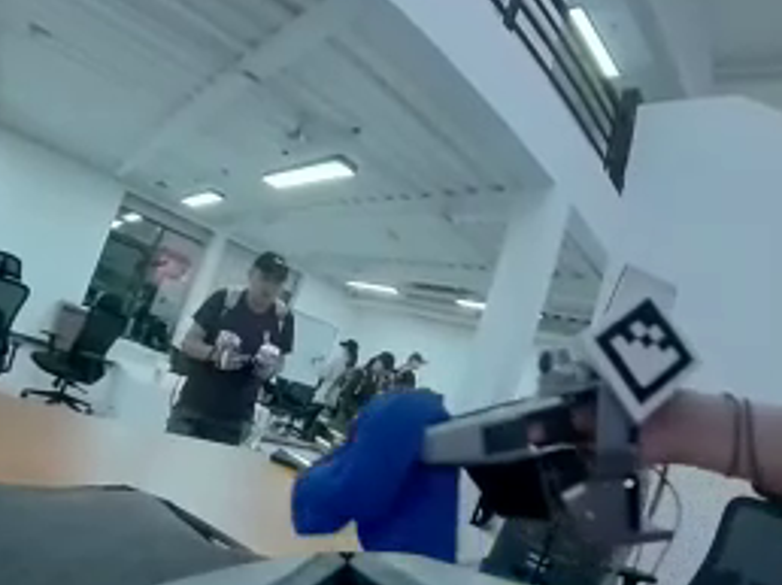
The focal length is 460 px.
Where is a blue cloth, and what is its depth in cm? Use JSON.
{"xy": [377, 486], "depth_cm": 29.4}
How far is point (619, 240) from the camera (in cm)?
312.5
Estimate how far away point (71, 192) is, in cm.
503.1
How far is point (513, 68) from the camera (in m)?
2.151
